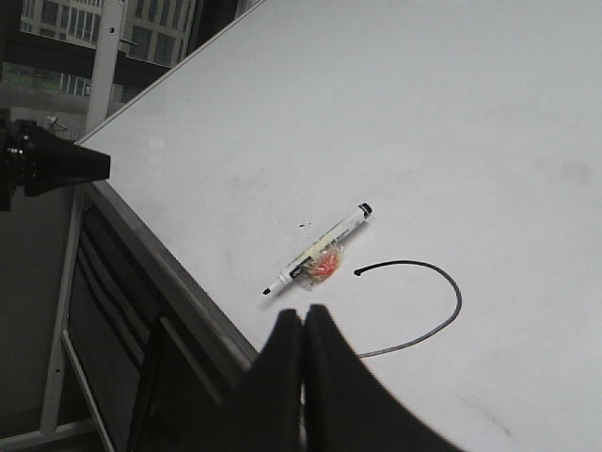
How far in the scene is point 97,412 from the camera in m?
0.85

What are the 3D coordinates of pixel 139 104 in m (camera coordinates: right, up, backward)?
(-0.330, 0.224, -0.925)

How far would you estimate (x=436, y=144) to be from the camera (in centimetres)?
51.1

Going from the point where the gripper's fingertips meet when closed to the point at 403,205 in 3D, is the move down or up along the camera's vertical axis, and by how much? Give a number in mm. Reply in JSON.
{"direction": "up", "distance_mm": 43}

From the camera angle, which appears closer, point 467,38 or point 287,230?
point 287,230

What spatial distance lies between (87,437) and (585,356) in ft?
4.23

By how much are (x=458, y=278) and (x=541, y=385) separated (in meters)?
0.10

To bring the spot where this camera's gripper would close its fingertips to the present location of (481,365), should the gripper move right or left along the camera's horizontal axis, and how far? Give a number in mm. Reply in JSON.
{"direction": "right", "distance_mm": 130}

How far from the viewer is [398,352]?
374 millimetres

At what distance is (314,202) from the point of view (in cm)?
53.2

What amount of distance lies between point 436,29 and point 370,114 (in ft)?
0.57

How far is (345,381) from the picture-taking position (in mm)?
79

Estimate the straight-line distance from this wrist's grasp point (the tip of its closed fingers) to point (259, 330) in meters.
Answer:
0.34

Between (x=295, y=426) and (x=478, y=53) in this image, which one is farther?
(x=478, y=53)

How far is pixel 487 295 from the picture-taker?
0.38 m

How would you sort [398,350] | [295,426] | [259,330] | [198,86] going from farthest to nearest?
[198,86] → [259,330] → [398,350] → [295,426]

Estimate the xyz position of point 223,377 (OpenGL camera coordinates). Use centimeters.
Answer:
(-8.5, -16.7, -48.2)

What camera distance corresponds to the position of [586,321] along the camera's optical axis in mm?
334

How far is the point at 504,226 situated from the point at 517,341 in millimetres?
109

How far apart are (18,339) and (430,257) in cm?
102.4

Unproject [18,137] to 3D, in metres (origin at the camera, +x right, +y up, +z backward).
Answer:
(-0.249, 0.069, -0.404)

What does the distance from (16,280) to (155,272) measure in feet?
1.97

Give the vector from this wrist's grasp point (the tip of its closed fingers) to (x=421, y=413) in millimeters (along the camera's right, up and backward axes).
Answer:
(85, -112, -221)

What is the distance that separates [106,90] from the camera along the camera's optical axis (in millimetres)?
926

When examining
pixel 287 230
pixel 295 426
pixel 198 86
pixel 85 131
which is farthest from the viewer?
pixel 85 131

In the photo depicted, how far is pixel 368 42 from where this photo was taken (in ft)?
2.32

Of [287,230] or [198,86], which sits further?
[198,86]
